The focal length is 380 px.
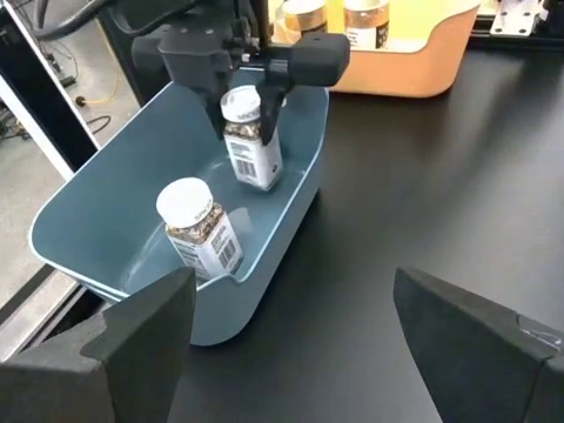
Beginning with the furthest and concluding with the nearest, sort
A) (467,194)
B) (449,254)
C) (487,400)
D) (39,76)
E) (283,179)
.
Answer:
(39,76)
(283,179)
(467,194)
(449,254)
(487,400)

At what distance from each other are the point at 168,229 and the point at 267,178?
5.16 inches

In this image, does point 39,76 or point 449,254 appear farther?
point 39,76

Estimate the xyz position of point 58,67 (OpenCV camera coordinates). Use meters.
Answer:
(-1.835, -1.179, 3.005)

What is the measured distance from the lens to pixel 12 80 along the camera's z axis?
1046mm

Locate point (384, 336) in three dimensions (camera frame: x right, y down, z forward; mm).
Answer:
(86, 105, 322)

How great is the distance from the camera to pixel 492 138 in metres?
0.455

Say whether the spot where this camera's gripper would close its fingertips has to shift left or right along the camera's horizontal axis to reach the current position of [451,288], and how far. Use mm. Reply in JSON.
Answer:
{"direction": "right", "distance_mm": 36}

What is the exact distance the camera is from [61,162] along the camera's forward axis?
4.144 ft

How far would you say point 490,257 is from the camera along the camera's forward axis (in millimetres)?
355

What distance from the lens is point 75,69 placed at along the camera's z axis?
9.725 feet

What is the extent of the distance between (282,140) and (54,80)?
1.039 meters

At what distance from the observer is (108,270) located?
1.231 ft

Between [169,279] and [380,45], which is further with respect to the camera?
[380,45]

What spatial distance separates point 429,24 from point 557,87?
199mm

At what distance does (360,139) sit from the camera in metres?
0.490

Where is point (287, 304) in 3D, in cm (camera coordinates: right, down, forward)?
(0.4, 8.7, 35.4)

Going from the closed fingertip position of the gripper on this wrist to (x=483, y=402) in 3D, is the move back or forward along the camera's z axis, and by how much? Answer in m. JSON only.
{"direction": "back", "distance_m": 0.038}

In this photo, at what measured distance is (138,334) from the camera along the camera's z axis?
6.6 centimetres

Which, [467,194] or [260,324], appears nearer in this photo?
[260,324]

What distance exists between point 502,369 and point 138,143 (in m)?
0.389

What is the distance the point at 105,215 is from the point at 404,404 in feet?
1.023

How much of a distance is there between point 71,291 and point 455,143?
0.459 metres

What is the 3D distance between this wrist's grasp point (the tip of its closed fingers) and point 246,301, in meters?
0.209

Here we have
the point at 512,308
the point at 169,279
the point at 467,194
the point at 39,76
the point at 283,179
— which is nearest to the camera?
the point at 169,279

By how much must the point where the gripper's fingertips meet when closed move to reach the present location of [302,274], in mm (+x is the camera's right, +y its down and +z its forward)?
(15, 41, 263)

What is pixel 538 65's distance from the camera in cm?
53.2
